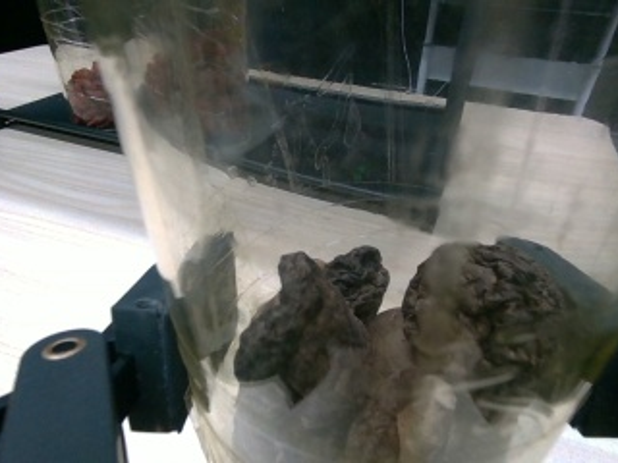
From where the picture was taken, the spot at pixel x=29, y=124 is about 15.0 inches away.
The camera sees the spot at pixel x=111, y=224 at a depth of 10.6 inches.
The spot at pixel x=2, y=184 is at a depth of 12.1 inches.
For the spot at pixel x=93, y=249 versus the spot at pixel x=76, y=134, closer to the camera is the spot at pixel x=93, y=249.
